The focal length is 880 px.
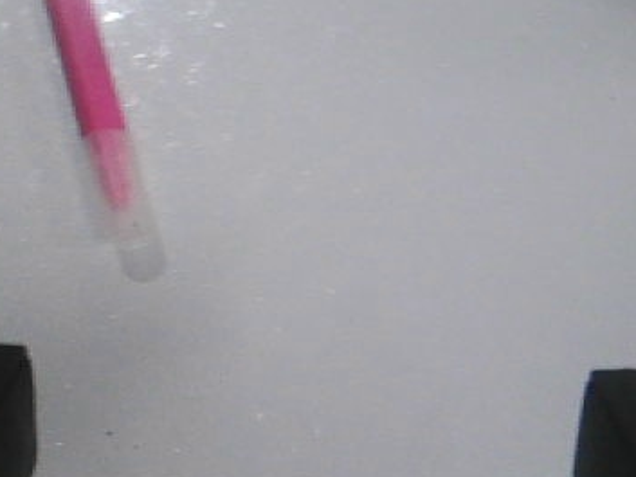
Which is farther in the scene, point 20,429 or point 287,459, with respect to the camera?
point 287,459

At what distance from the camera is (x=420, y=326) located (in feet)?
0.962

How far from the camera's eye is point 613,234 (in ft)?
0.993

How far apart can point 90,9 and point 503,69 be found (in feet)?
0.477

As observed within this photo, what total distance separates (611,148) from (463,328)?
3.29 inches

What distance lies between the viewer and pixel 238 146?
303 mm

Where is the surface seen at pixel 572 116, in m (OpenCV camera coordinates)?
(0.090, -0.043, 0.311)

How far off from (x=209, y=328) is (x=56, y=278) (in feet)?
0.173

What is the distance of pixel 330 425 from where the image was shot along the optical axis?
11.24 inches

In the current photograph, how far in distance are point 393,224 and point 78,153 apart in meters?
0.110

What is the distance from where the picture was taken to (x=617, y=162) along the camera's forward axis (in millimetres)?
308

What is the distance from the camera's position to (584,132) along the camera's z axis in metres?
0.310

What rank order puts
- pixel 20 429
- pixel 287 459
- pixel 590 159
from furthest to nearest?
pixel 590 159 → pixel 287 459 → pixel 20 429

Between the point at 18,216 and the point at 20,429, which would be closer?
the point at 20,429

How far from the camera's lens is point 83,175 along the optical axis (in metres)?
0.298

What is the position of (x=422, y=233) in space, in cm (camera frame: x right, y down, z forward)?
(3.6, -0.2, 30.0)

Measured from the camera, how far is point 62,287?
290mm

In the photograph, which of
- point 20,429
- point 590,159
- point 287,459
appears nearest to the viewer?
point 20,429

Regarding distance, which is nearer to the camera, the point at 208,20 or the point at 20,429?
the point at 20,429

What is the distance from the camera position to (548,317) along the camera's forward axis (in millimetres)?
296

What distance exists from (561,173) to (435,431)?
0.099 meters

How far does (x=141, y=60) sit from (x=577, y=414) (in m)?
0.191

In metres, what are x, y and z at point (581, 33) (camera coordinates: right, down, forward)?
(0.095, -0.074, 0.318)
